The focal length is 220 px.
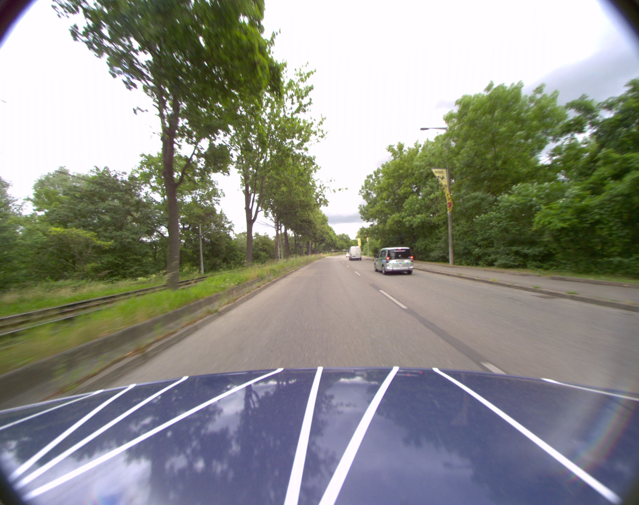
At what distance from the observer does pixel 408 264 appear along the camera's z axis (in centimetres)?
1270

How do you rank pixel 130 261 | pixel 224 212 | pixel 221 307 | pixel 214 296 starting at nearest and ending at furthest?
pixel 221 307, pixel 214 296, pixel 130 261, pixel 224 212

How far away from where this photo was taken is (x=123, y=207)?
21399mm

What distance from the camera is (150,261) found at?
83.5ft

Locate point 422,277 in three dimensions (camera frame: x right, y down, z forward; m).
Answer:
(5.92, 1.27, 13.02)

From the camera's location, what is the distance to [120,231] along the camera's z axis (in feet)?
74.2

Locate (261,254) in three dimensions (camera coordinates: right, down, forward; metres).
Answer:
(-14.78, -0.21, 56.34)

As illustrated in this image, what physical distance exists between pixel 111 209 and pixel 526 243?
31761 mm

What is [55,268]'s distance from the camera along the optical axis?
59.4 ft

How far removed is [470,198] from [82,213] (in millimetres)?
33012

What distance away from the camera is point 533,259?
11882 mm

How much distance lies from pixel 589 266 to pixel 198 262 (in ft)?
117

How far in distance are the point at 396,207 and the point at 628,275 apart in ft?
82.1

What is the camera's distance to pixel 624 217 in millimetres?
9249

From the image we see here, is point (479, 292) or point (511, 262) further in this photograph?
point (511, 262)

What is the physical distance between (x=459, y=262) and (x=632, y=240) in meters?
8.86

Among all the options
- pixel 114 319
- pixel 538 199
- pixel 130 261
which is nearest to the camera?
pixel 114 319

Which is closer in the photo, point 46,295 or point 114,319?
point 114,319

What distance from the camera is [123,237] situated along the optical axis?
1991 centimetres

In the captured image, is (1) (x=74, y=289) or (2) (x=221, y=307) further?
(1) (x=74, y=289)

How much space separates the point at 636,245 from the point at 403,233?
2563cm

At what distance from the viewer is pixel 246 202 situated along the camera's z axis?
15.5m

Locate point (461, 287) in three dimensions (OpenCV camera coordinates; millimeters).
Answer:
(5789, 1350, 9209)
